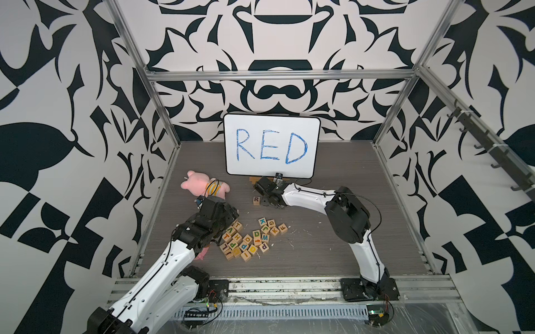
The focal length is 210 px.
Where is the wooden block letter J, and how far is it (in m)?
(265, 229), 0.877 m
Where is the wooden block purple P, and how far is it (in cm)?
(264, 247), 83.0 cm
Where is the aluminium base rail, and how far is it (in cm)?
(327, 292), 76.4 cm
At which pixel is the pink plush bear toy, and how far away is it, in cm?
(197, 182), 95.7 cm
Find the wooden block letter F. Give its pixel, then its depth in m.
(282, 228), 0.878 m
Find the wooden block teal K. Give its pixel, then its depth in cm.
(262, 221), 89.8 cm
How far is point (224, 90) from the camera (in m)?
1.022
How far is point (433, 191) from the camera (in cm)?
85.9
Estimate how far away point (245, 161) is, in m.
0.981
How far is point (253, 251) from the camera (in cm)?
82.1
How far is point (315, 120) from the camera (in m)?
0.893
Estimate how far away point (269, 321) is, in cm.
70.0
